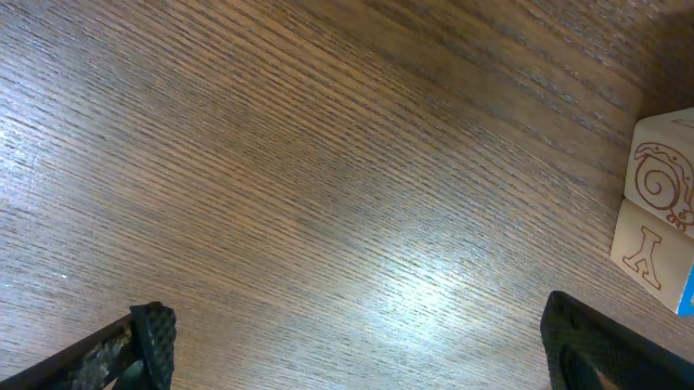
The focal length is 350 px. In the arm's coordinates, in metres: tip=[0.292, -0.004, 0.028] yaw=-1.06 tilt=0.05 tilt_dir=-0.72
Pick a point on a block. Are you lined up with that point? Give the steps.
Block: pixel (652, 254)
Spot straight below the gripper: (339, 239)
Gap right in the image: about 0.106 m
Gap up in the image: about 0.003 m
Image right, in the arm's axes = (cos(yaw), sin(yaw)) = (cos(-1.06), sin(-1.06)) = (0.489, -0.872)
Image up, in the arm's axes = (-sin(yaw), cos(yaw)) = (0.872, 0.489)
Move = gap right * image right + gap up * image up = 0.106 * (0.489, -0.872) + 0.003 * (0.872, 0.489) = (0.054, -0.091) m
Target = tip + move = (0.292, -0.004) + (0.054, -0.091) = (0.346, -0.095) m
Length of the move = sqrt(0.054^2 + (-0.091)^2) = 0.106 m
Lined up (within 0.02 m)? 0.106 >= 0.02, so no
